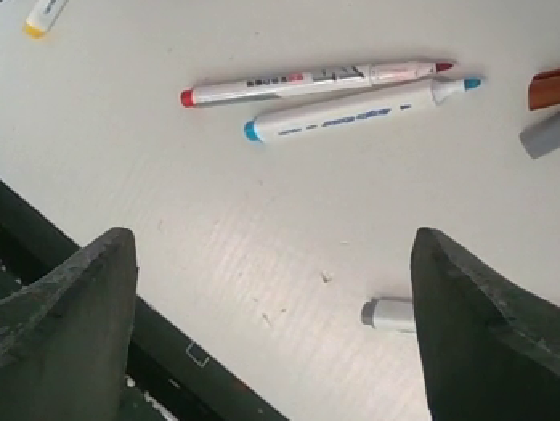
Out of the surface at (426, 126) and the surface at (164, 87), which is closer in?
the surface at (426, 126)

Out of the surface at (488, 397) and the surface at (45, 222), which is closer in?
the surface at (488, 397)

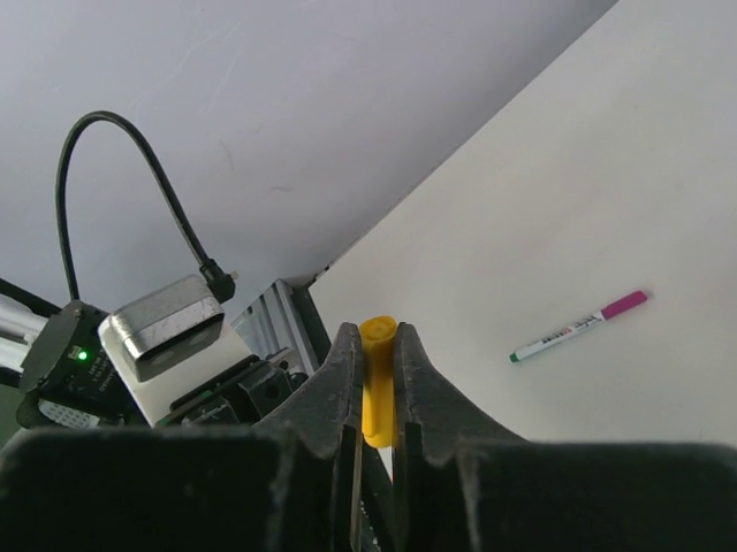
Out of the surface at (71, 398) and the surface at (261, 298), which is closer in?
the surface at (71, 398)

Out of the surface at (732, 442) and the surface at (212, 106), which is closer in?
the surface at (732, 442)

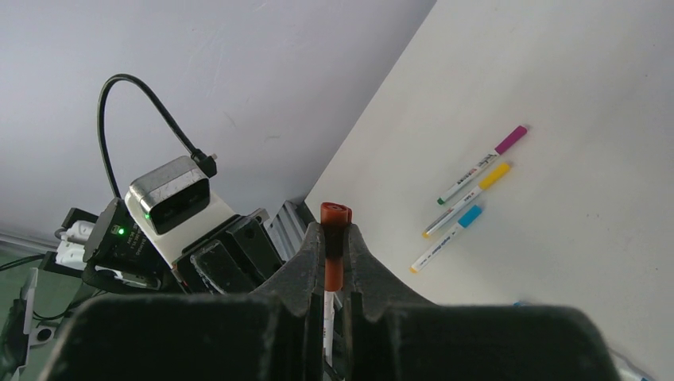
Out of the surface at (438, 353) and the surface at (158, 54), which is closer in?
the surface at (438, 353)

Out of the surface at (571, 259) and the surface at (81, 160), which is closer in?
the surface at (571, 259)

